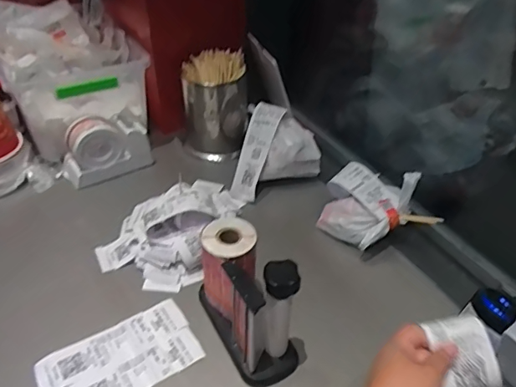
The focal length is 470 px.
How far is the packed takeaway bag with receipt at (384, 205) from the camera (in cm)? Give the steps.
Edges: (317, 220), (442, 220)
Actual size ≈ 20.3 cm
Size in pixels = 442 − 317 = 125 px
Distance from the camera = focal length × actual size / size in pixels = 470 × 20.3 / 125 = 76.3 cm
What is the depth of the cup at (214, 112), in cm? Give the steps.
Edges: (212, 49), (217, 162)
Actual size ≈ 23.0 cm
Size in pixels = √((217 − 212)² + (162 − 49)²) = 113 px
Distance from the camera = focal length × actual size / size in pixels = 470 × 23.0 / 113 = 95.7 cm
